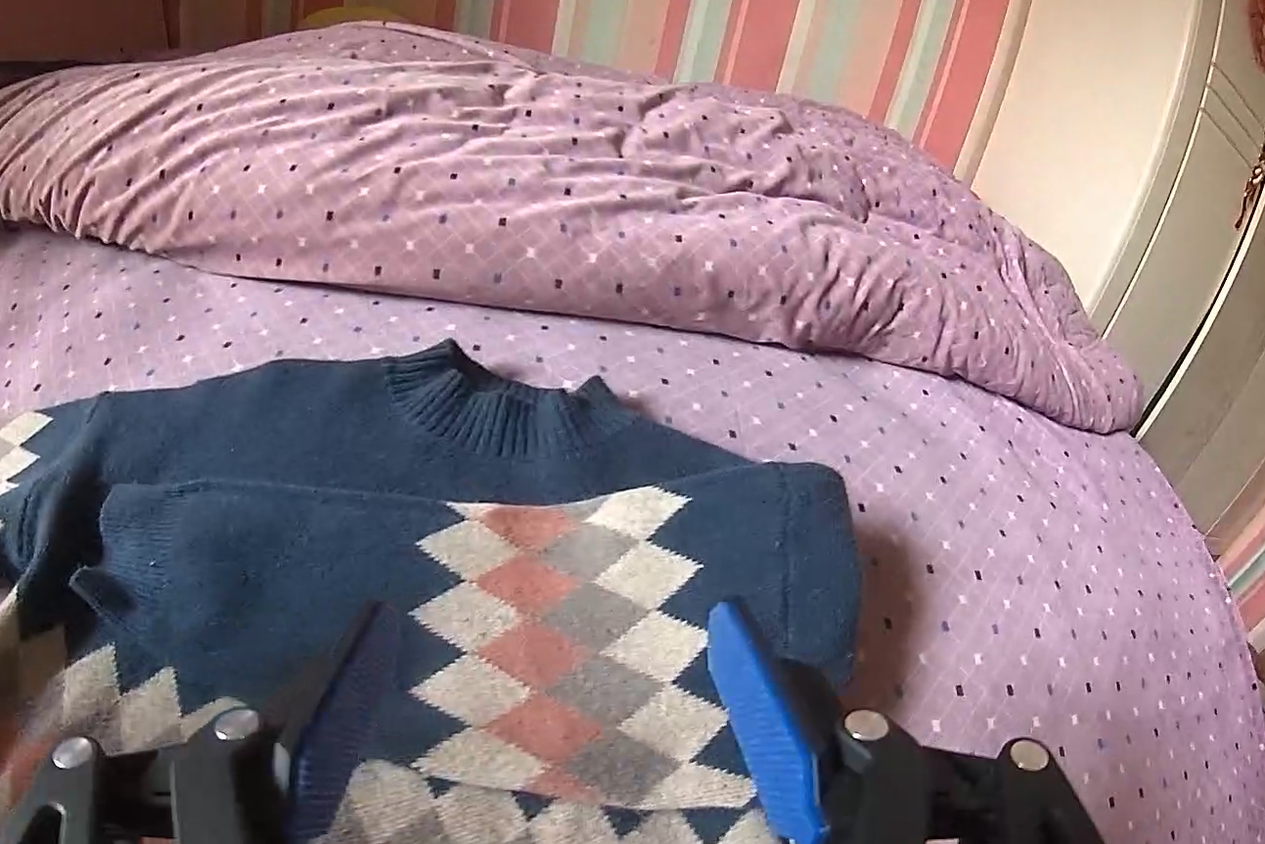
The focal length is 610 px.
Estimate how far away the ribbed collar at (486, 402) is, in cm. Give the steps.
Physical size ≈ 16.0 cm
Opposite edges: (387, 377), (609, 433)
Size in the image = √((609 - 387)² + (433 - 377)²) = 229 px
Depth = focal length × physical size / size in the image = 610 × 16.0 / 229 = 42.6 cm
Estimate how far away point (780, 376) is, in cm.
52.4
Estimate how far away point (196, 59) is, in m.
0.704
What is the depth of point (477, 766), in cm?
23.9
